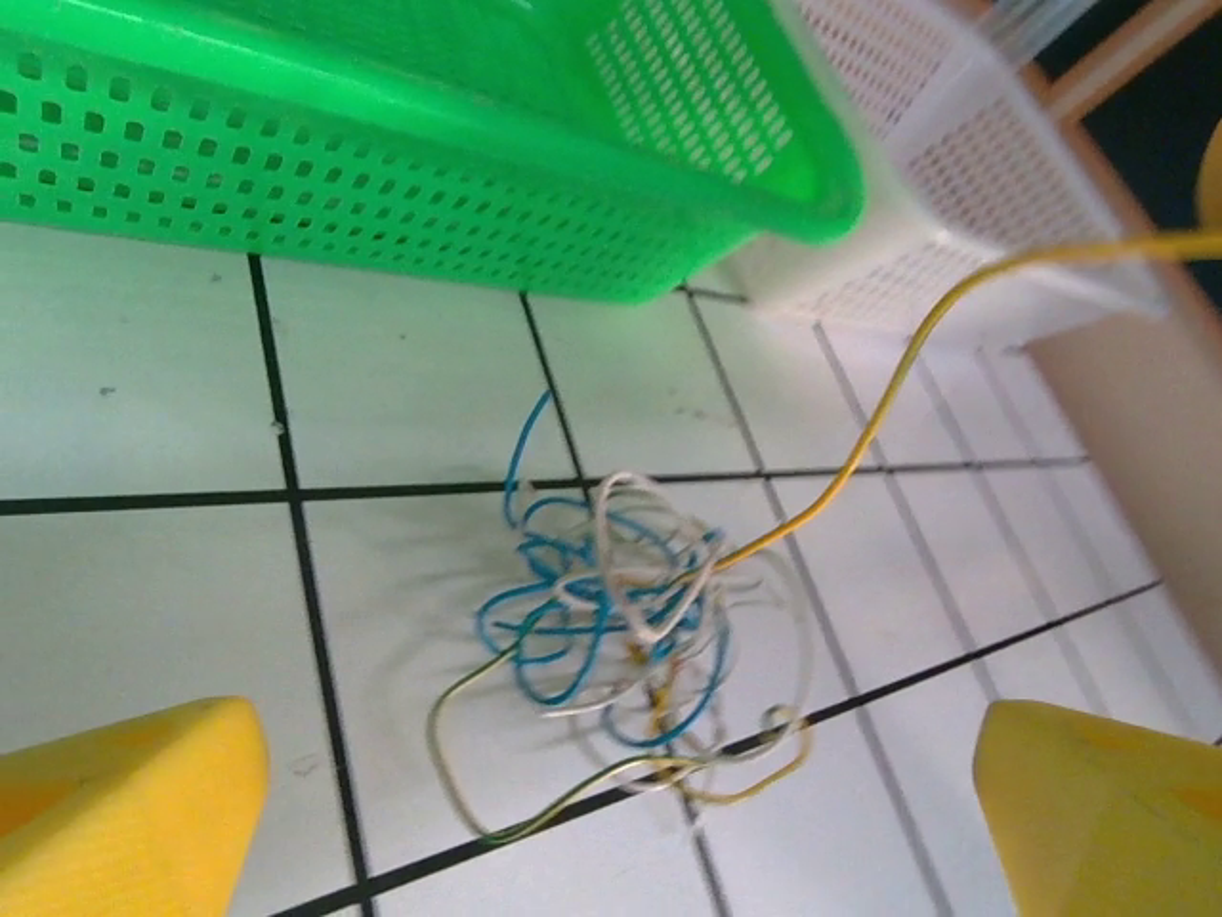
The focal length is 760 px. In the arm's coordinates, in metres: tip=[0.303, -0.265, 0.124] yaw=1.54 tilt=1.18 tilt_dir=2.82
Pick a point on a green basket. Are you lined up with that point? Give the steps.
Green basket: pixel (569, 148)
Where the gripper would land, going straight down: (324, 856)
Gap right in the picture ≈ -0.005 m (measured in the arm's xy plane; from this camera angle, the point appears right of the landing spot)
Gap up in the picture ≈ 0.143 m
Picture right, in the arm's axes = (cos(yaw), sin(yaw)) = (cos(1.54), sin(1.54)) = (0.031, 1.000)
Picture up, in the arm's axes = (-sin(yaw), cos(yaw)) = (-1.000, 0.031)
Move = gap right × picture right + gap up × picture up = -0.005 × (0.031, 1.000) + 0.143 × (-1.000, 0.031) = (-0.143, -0.001) m
Goal = tip + move = (0.303, -0.265) + (-0.143, -0.001) = (0.160, -0.266) m
Distance to move = √((-0.143)² + (-0.001)²) = 0.143 m
Lined up (within 0.02 m)? 0.143 ≥ 0.02, so no
